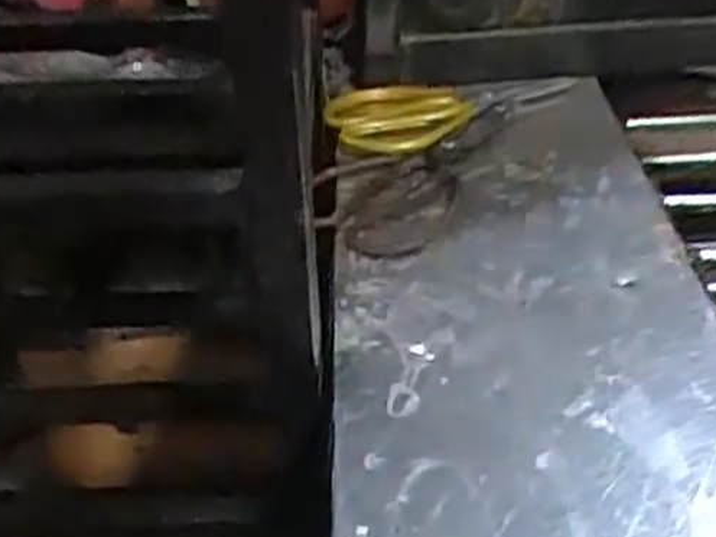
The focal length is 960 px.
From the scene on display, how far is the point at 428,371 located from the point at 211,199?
147 mm

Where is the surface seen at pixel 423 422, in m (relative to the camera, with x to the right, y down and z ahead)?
(0.033, 0.076, 0.479)

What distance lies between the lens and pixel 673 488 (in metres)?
0.432

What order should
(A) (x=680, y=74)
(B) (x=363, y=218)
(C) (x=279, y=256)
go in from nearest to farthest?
(C) (x=279, y=256) → (B) (x=363, y=218) → (A) (x=680, y=74)

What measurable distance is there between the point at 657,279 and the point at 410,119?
0.235 meters

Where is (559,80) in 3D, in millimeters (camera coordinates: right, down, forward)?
(155, -145, 738)

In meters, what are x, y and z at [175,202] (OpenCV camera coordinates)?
(-0.090, -0.032, 0.477)

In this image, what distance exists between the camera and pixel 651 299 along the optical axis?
1.774 ft

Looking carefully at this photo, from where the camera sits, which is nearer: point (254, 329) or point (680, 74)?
point (254, 329)

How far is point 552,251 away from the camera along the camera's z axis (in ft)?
1.932

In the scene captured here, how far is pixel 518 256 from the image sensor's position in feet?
1.901

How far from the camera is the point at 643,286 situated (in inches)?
21.73

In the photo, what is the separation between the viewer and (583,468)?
1.454ft

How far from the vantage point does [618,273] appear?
563 mm

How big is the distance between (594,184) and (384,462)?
27.8 cm

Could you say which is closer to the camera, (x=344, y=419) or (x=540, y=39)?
(x=344, y=419)

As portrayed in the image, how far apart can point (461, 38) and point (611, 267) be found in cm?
24.8

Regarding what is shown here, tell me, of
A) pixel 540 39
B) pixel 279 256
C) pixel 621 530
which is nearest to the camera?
pixel 621 530

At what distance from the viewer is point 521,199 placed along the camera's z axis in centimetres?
63.8

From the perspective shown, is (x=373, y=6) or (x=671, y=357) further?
(x=373, y=6)

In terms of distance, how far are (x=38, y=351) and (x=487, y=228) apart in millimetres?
294

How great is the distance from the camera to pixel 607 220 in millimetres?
610

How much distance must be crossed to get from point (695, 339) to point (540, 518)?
14.9 cm
